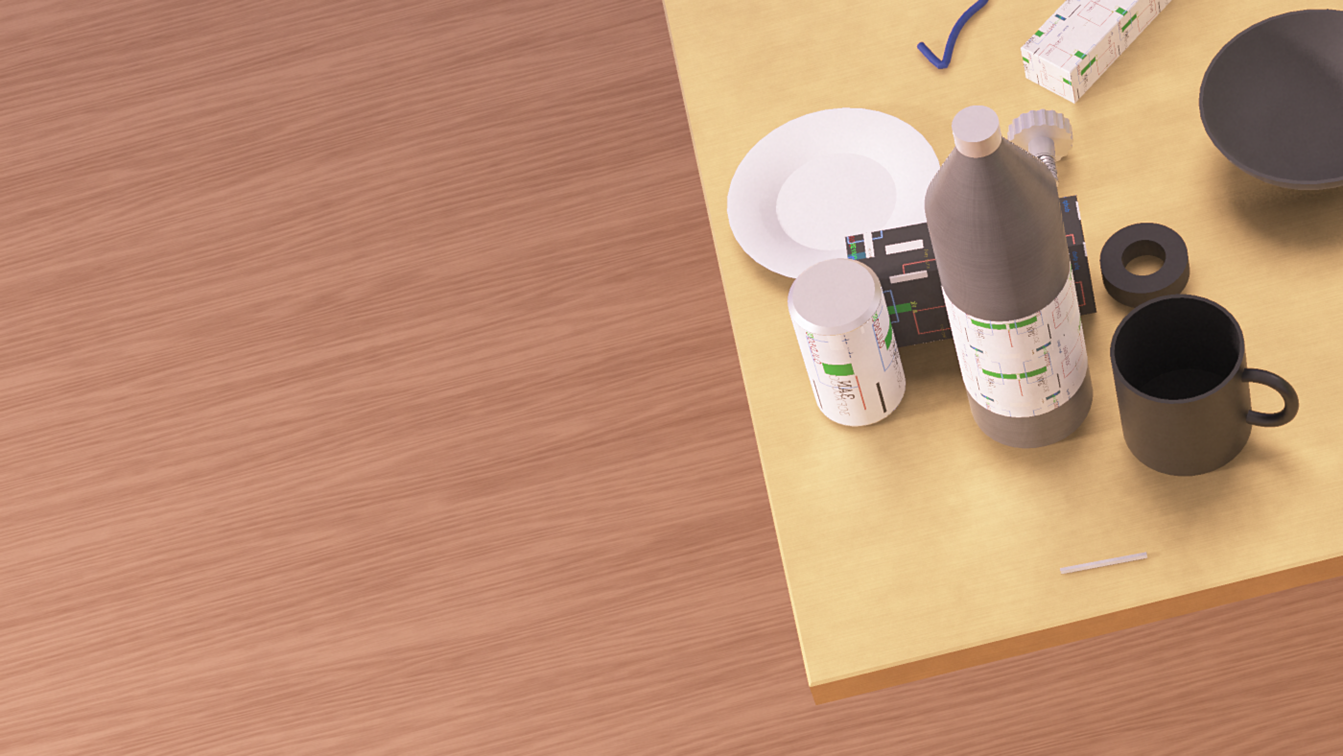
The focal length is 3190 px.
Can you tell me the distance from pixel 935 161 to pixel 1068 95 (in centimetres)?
11.6

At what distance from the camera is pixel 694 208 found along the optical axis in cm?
353.9

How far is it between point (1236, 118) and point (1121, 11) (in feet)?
0.414

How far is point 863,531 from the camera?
224.3cm

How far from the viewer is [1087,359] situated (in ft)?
7.337

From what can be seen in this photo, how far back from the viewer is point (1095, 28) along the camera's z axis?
7.910 ft

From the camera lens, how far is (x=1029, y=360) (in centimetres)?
216.6

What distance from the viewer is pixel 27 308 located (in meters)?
3.659

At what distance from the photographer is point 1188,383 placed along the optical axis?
2252 millimetres

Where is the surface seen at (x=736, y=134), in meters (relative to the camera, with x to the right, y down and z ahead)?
(0.050, -0.189, 2.473)

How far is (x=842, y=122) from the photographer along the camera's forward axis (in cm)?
244.2

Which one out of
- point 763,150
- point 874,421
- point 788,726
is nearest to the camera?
point 874,421

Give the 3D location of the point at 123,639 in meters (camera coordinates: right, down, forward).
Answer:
(-0.579, 0.276, 3.368)

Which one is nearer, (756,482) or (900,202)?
(900,202)

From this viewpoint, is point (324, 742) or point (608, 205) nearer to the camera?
point (324, 742)

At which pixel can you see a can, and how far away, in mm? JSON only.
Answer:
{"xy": [847, 342], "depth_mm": 2206}

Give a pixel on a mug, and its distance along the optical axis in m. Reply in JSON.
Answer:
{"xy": [1189, 386], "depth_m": 2.250}

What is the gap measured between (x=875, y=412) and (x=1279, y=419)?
0.939 feet

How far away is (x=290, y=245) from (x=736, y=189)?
130.0 cm
